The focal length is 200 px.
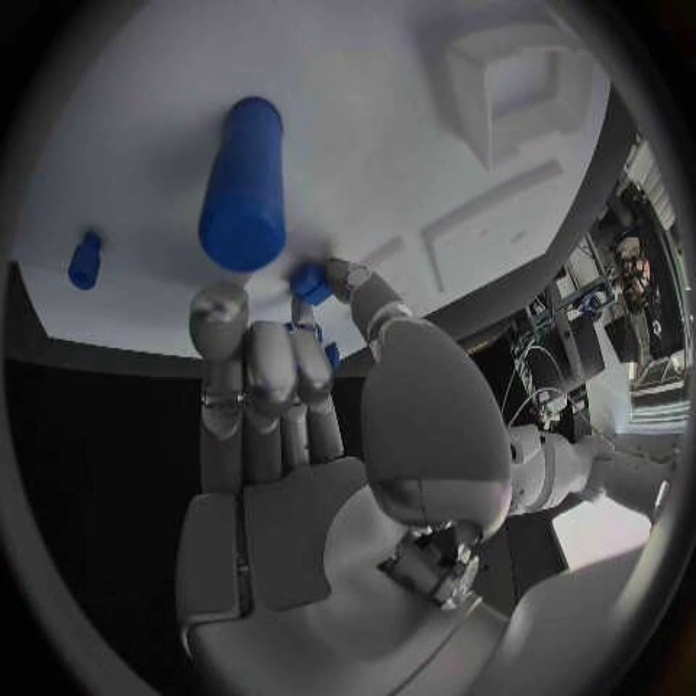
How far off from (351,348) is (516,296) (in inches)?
15.65

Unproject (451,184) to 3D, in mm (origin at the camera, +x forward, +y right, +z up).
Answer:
(86, 62, 73)

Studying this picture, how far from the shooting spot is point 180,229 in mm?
65

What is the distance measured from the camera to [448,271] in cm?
16.3

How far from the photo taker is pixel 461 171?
0.255ft

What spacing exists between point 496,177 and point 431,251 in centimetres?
6.4

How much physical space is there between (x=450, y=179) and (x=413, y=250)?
0.175 feet

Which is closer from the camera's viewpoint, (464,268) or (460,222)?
(460,222)

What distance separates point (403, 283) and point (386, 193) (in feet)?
0.266

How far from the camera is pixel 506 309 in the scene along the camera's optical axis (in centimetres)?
42.4

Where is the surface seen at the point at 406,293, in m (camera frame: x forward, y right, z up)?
(0.180, 0.062, 0.041)

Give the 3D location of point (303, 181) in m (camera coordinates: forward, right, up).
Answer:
(0.072, -0.017, 0.057)

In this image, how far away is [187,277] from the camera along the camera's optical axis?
0.090 m

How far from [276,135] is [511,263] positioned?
259mm

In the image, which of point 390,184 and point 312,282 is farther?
point 312,282

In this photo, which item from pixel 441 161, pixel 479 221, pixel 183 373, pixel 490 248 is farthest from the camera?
pixel 183 373

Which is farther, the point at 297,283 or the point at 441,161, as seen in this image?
the point at 297,283

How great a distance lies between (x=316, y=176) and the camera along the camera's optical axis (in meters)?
0.071

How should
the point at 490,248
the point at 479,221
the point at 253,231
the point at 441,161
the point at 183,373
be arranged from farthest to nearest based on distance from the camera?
the point at 183,373
the point at 490,248
the point at 479,221
the point at 441,161
the point at 253,231

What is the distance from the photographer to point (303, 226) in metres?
0.094

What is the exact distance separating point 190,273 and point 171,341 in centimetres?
9.0

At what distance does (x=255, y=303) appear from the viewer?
138 millimetres

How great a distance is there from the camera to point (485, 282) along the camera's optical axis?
210mm
